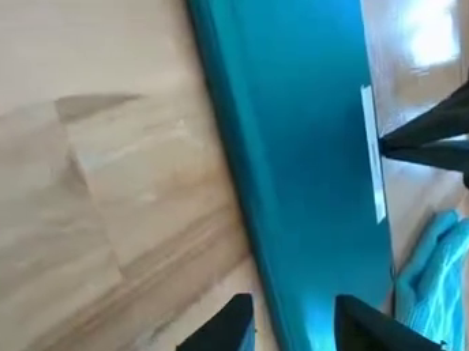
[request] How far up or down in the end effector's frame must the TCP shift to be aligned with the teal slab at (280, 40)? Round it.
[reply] The up/down move of the end effector in its own frame that lines it up with the teal slab at (280, 40) is 7 cm up.
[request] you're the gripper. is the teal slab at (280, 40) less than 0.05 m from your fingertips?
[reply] No
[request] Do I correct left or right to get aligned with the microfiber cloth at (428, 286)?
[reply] Right, no doubt.
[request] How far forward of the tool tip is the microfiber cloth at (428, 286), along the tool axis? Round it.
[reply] 16 cm along the approach axis.
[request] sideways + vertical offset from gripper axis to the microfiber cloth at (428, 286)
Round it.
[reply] Move the gripper 10 cm right and 7 cm down.
